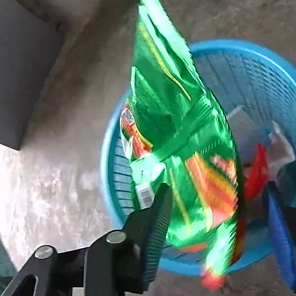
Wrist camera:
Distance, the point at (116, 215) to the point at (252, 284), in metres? 0.282 m
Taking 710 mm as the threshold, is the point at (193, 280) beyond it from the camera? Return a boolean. false
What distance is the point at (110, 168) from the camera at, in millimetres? 344 mm
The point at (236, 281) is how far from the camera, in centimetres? 39.4 cm
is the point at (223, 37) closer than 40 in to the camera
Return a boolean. true
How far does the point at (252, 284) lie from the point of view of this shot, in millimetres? 375 mm
